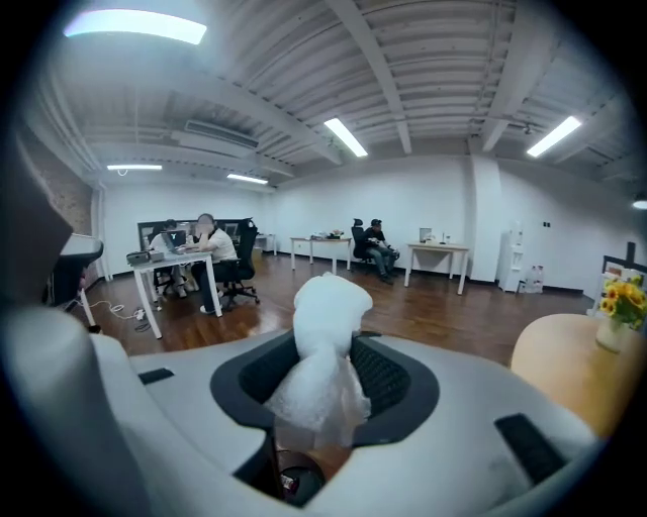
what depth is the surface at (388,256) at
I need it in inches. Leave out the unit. 116.8
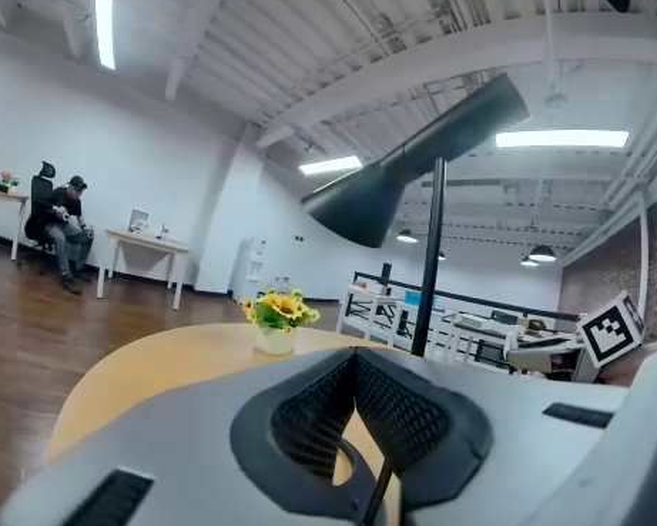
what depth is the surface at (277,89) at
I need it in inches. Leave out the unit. 85.7
